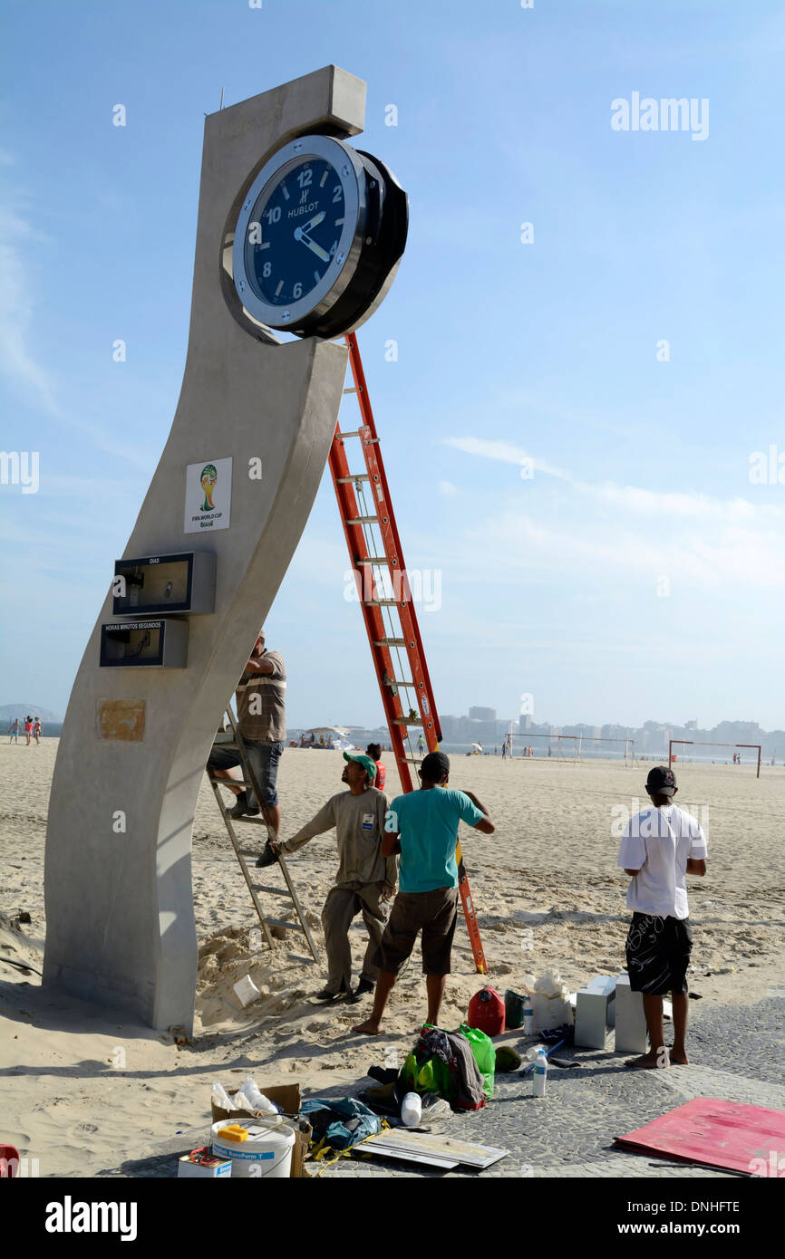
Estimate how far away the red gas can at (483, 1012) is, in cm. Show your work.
Opposite edges: (488, 987), (488, 1036)
Real span ≈ 33.9 cm
Span in pixels = 1036 - 987 = 49 px
Focal length ≈ 990 px
Distance = focal length * real span / span in pixels = 990 * 33.9 / 49 = 684.9 cm
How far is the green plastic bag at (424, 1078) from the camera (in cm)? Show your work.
Opposite edges: (398, 1079), (451, 1079)
Real span ≈ 28.1 cm
Span in pixels = 451 - 398 = 53 px
Distance = focal length * real span / span in pixels = 990 * 28.1 / 53 = 524.9 cm
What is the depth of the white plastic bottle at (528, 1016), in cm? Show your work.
Opposite edges: (529, 995), (529, 1037)
Real span ≈ 28.5 cm
Span in pixels = 1037 - 995 = 42 px
Distance = focal length * real span / span in pixels = 990 * 28.5 / 42 = 671.8 cm
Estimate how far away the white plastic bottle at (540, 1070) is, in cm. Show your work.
Opposite edges: (541, 1049), (538, 1097)
Real span ≈ 26.8 cm
Span in pixels = sqrt((541 - 538)^2 + (1097 - 1049)^2) = 48 px
Distance = focal length * real span / span in pixels = 990 * 26.8 / 48 = 552.8 cm
